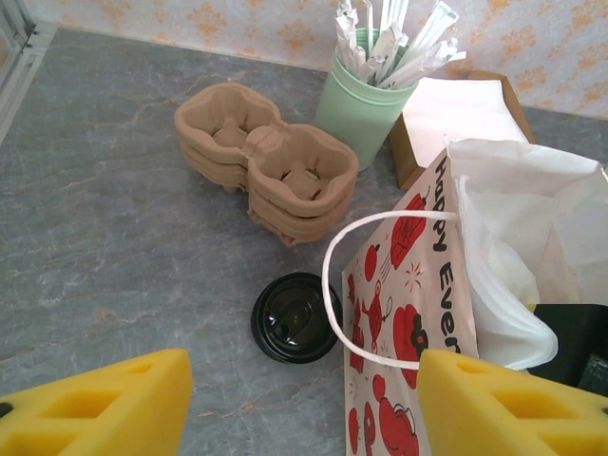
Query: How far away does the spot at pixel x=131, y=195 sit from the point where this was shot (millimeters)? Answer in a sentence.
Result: From the viewpoint of this photo, the spot at pixel x=131, y=195 is 465 millimeters away.
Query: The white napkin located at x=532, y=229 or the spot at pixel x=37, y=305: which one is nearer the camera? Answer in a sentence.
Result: Checking the white napkin located at x=532, y=229 against the spot at pixel x=37, y=305, the one with less depth is the white napkin located at x=532, y=229.
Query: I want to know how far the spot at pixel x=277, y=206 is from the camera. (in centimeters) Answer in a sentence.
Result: Looking through the camera, the spot at pixel x=277, y=206 is about 39.1 centimeters away.
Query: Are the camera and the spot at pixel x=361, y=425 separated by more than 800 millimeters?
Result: no
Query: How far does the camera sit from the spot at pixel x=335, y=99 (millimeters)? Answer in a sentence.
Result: From where the picture was taken, the spot at pixel x=335, y=99 is about 444 millimeters away.
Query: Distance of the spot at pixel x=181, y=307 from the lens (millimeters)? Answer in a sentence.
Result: From where the picture was taken, the spot at pixel x=181, y=307 is about 416 millimeters away.
